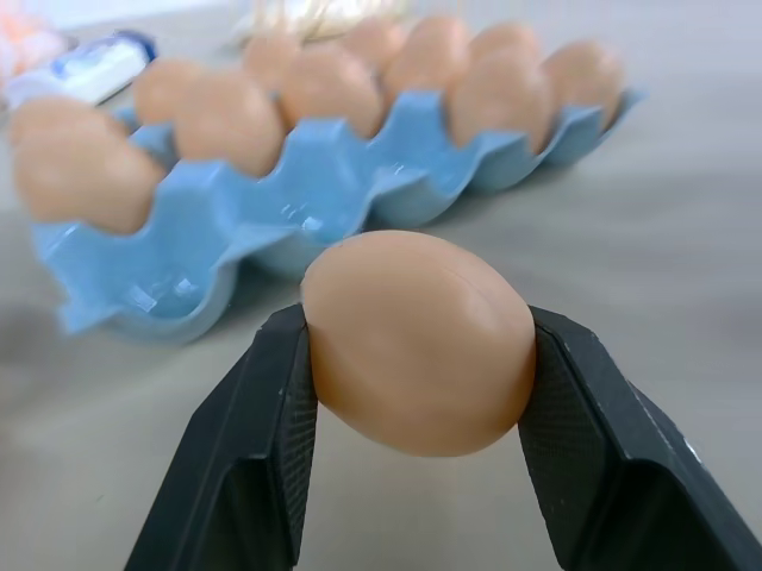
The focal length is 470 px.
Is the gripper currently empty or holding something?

Holding something

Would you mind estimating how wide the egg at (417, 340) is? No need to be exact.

4 cm

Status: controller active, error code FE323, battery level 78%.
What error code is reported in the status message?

FE323

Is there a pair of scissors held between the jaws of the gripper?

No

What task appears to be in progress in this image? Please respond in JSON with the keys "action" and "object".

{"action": "moving with a gripper", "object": "egg"}

